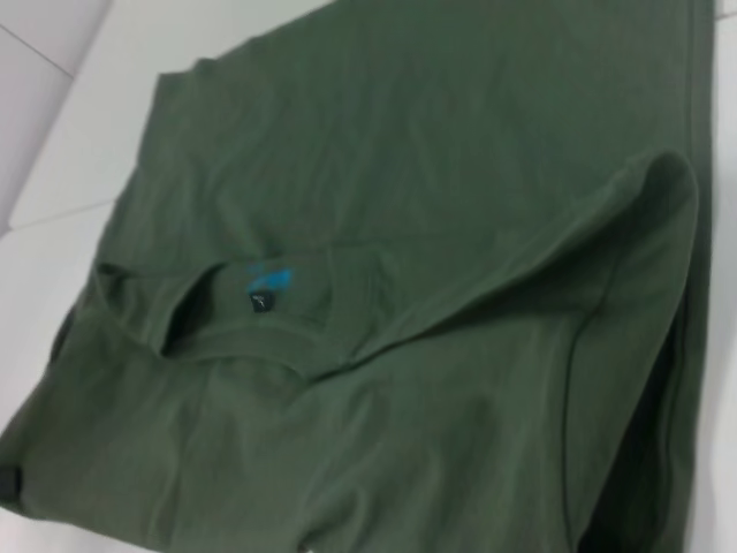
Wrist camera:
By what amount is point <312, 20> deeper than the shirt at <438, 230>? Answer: ~21.6 cm
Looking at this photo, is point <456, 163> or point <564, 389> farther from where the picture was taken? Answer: point <456, 163>
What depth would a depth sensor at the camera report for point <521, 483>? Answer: ~27.5 cm
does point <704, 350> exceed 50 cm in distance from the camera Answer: nope
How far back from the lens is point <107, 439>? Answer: ~47.0 cm
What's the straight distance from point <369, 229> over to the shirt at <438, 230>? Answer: ~5.3 cm
